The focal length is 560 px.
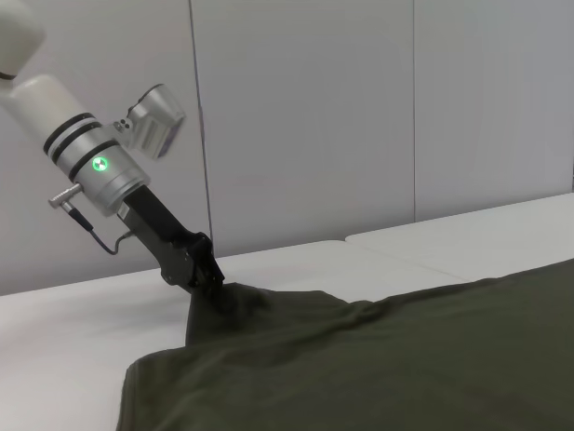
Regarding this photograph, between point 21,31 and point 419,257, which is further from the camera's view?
point 419,257

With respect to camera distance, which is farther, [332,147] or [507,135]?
[507,135]

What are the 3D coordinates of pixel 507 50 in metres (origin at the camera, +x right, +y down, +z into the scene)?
(0.415, -0.311, 1.070)

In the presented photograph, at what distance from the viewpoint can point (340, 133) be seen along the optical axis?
961 mm

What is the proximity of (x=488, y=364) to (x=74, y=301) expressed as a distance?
478 mm

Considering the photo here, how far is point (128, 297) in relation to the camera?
691 mm

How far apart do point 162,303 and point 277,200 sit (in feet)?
1.076

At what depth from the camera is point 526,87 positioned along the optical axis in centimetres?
110.3

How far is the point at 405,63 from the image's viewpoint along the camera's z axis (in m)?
0.989

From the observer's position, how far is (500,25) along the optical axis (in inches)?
41.49

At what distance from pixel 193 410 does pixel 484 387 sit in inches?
8.39

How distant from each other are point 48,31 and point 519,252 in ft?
2.310

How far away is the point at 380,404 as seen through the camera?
15.85 inches

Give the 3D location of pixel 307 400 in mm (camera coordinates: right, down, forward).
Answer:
(15, 136, 414)

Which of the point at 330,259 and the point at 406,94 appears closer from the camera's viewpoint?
the point at 330,259

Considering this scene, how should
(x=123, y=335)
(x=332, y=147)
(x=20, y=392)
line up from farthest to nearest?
(x=332, y=147) → (x=123, y=335) → (x=20, y=392)

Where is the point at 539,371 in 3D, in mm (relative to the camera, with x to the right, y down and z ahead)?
(195, 121, 439)

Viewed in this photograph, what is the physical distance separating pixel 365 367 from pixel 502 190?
0.787 meters

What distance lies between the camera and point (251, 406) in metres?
0.411

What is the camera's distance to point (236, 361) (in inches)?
19.02

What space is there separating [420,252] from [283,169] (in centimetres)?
26.1

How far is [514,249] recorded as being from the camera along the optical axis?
79.8 centimetres

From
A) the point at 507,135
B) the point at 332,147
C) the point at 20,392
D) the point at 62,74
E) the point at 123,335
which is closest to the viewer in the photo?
the point at 20,392
